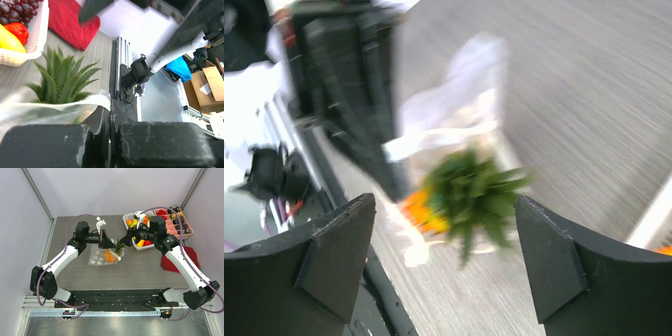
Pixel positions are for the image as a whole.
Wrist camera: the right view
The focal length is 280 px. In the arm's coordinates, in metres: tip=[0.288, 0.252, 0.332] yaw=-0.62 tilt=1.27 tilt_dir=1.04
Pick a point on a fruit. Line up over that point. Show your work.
Fruit: at (427, 210)
Where the gripper would land: (506, 251)
Error right in the picture ≈ -0.044 m
Error up in the picture ≈ 0.017 m
Picture right, in the arm's axes = (cos(yaw), sin(yaw)) = (cos(-0.62), sin(-0.62)) = (0.814, -0.581)
Picture up, in the arm's axes = (-sin(yaw), cos(yaw)) = (0.581, 0.814)
Move = error right × picture right + error up × picture up = -0.044 × (0.814, -0.581) + 0.017 × (0.581, 0.814) = (-0.026, 0.039) m
Goal = tip + move = (0.288, 0.252) + (-0.026, 0.039) = (0.262, 0.291) m
Distance to move = √((-0.026)² + 0.039²) = 0.047 m
Lined up before moving (within 0.02 m)? 0.047 ≥ 0.02, so no
